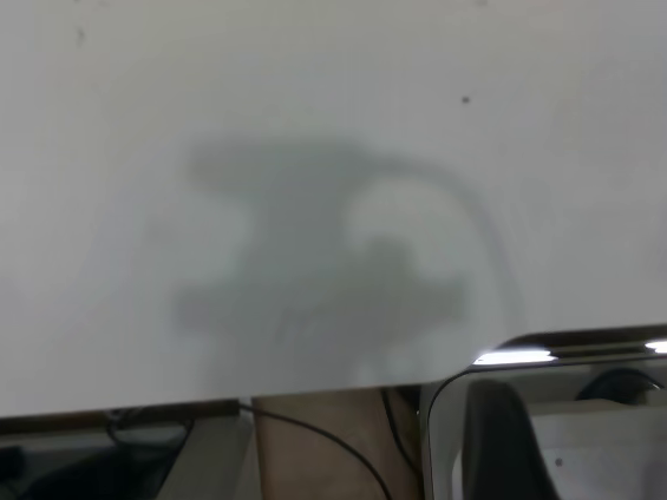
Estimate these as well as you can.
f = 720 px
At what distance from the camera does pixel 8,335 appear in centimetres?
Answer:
41.1 cm
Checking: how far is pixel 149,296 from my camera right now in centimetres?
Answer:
40.8 cm
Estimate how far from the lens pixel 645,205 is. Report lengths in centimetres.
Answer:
40.2 cm
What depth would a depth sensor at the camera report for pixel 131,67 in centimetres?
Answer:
39.5 cm
